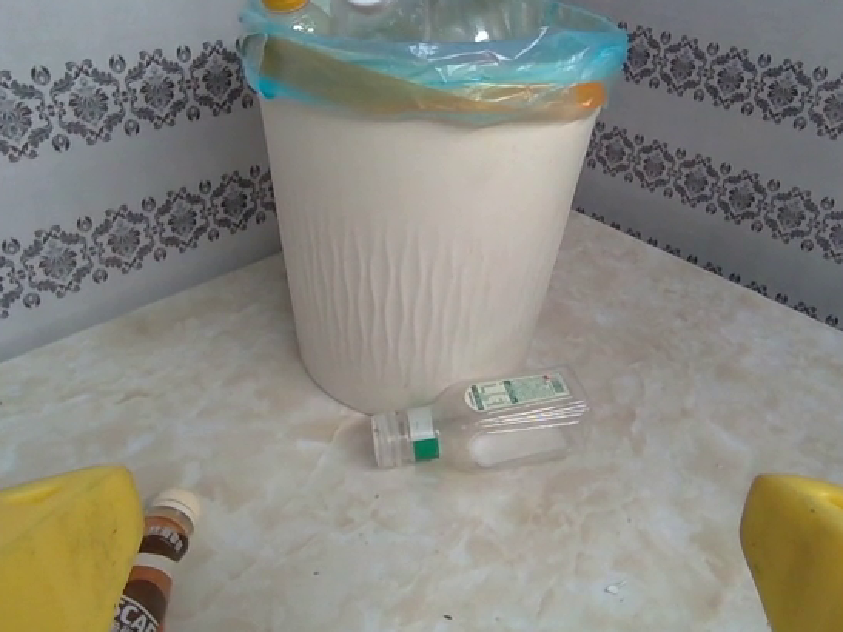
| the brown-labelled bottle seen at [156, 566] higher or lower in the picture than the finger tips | lower |
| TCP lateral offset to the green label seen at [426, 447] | 1cm to the left |
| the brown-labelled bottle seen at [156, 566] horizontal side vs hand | left |
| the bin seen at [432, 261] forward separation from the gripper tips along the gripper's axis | 30cm |
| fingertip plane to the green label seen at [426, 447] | 28cm |
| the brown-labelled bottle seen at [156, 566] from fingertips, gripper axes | 16cm to the left; 23cm down; 17cm forward |
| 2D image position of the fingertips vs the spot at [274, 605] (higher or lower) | higher |
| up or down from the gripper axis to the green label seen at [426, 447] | down |
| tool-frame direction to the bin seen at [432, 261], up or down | down |
